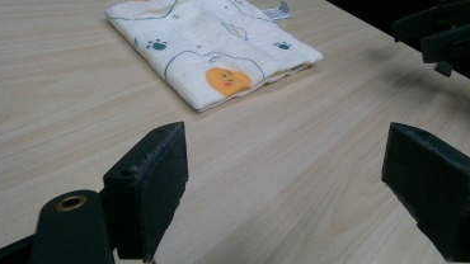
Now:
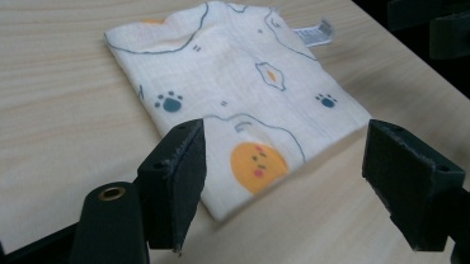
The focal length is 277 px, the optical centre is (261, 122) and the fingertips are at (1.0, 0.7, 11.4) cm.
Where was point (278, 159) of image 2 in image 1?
[243, 76]
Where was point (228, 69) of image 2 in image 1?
[200, 26]
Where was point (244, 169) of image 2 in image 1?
[216, 81]
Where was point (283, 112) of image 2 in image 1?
[246, 49]
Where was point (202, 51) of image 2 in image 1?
[180, 18]
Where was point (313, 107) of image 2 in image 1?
[271, 49]
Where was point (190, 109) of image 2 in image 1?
[173, 47]
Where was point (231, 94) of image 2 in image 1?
[204, 41]
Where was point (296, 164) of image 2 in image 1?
[257, 78]
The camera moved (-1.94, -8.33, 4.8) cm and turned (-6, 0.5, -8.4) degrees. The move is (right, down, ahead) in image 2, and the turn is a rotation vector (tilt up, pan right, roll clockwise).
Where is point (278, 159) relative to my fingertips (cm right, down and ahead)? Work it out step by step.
Same point in image 1: (243, 76)
Lens distortion: small
Corrected for the turn = (243, 76) rotated by (6, -0.5, 8.4) degrees = (249, 43)
Disparity in y = 43 − 159 = -116 px
Pixels from centre = 43 − 122 = -79 px
Depth = (focal length × move down − pixels from centre × move ahead) / disparity = (277 × (-8.33) − (-79) × 4.8) / (-116) = (-2307.41 − (-379.2)) / (-116) = -1928.21 / (-116) = 16.6 cm
Right of the camera = (x − centre x) × depth / focal length = (278 − 261) × 16.6 / 277 = 1.0 cm
Down from the camera = (y − centre y) × depth / focal length = (159 − 122) × 16.6 / 277 = 2.2 cm
From the fingertips = (right, down, depth) − fingertips = (1.0, 2.2, 16.6) − (1.0, 0.7, 11.4) = (0.0, 1.5, 5.2) cm
Would the fingertips close on that exact spot? no
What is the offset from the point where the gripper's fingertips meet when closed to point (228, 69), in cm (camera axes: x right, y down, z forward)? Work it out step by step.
Same point in image 1: (200, 26)
Lens distortion: small
Corrected for the turn = (200, 26) rotated by (6, -0.5, 8.4) degrees = (212, -17)
Disparity in y = -17 − 69 = -86 px
Pixels from centre = -17 − 122 = -139 px
Depth = (focal length × move down − pixels from centre × move ahead) / disparity = (277 × (-8.33) − (-139) × 4.8) / (-86) = (-2307.41 − (-667.2)) / (-86) = -1640.21 / (-86) = 19.1 cm
Right of the camera = (x − centre x) × depth / focal length = (228 − 261) × 19.1 / 277 = -2.3 cm
Down from the camera = (y − centre y) × depth / focal length = (69 − 122) × 19.1 / 277 = -3.7 cm
From the fingertips = (right, down, depth) − fingertips = (-2.3, -3.7, 19.1) − (1.0, 0.7, 11.4) = (-3.3, -4.4, 7.7) cm
Would the fingertips close on that exact spot? no
